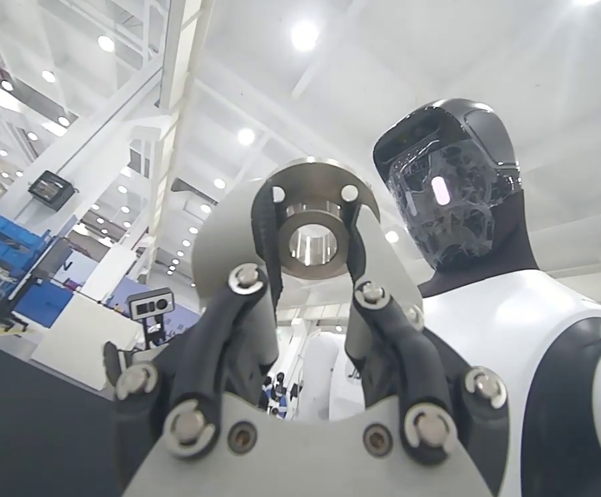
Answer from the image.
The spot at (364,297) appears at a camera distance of 9.2 centimetres.
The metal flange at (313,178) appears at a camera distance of 12.4 centimetres.
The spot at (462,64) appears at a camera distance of 312.1 centimetres.
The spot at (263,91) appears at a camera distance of 417.2 centimetres.
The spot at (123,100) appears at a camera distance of 463.8 centimetres.
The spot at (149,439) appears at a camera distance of 6.8 centimetres.
